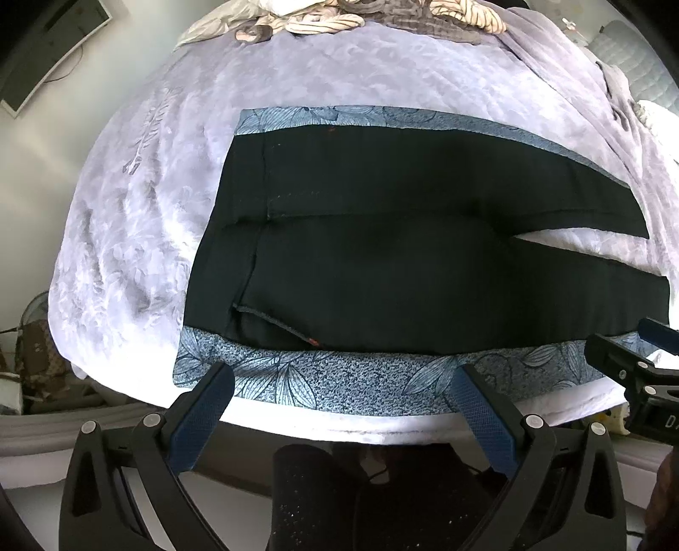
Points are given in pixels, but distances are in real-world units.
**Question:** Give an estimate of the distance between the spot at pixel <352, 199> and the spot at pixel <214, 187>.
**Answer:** 175 millimeters

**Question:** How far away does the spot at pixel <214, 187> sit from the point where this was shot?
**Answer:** 285 millimeters

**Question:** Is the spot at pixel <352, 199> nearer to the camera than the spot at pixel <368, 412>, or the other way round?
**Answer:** The spot at pixel <368, 412>

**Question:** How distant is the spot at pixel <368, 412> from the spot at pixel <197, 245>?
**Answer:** 248 millimeters

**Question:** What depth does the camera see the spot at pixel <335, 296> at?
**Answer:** 224 millimeters

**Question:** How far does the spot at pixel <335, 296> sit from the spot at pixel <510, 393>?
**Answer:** 185 millimeters

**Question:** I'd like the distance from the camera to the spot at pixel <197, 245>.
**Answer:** 264 millimeters

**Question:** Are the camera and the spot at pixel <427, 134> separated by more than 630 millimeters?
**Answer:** No

